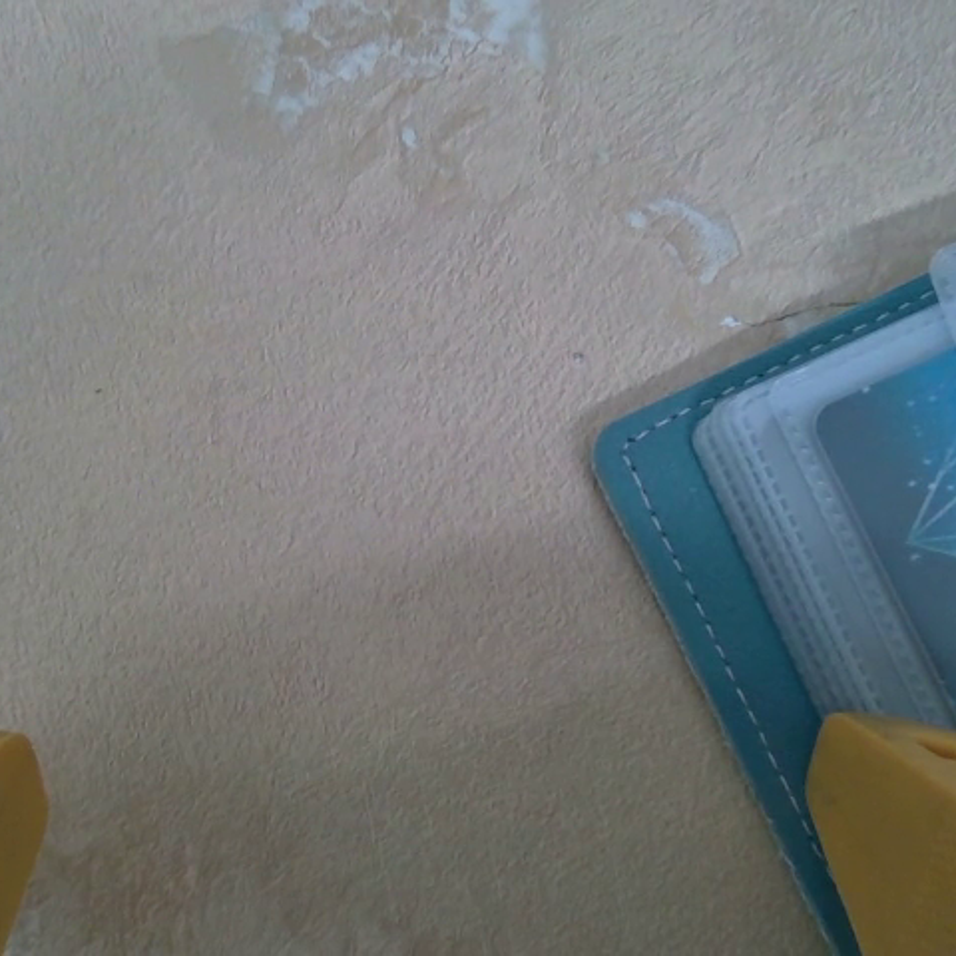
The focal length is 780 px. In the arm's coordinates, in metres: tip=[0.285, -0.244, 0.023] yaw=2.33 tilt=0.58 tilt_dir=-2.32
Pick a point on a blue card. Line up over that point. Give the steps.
Blue card: at (907, 447)
Where the gripper would land: (418, 742)
Error right in the picture ≈ 0.057 m
Error up in the picture ≈ 0.037 m
Picture right, in the arm's axes = (cos(yaw), sin(yaw)) = (cos(2.33), sin(2.33)) = (-0.688, 0.725)
Picture up, in the arm's axes = (-sin(yaw), cos(yaw)) = (-0.725, -0.688)
Move = error right × picture right + error up × picture up = 0.057 × (-0.688, 0.725) + 0.037 × (-0.725, -0.688) = (-0.066, 0.016) m
Goal = tip + move = (0.285, -0.244) + (-0.066, 0.016) = (0.219, -0.228) m
Distance to move = √((-0.066)² + 0.016²) = 0.068 m
Lined up before the move (within 0.02 m)? 0.068 ≥ 0.02, so no
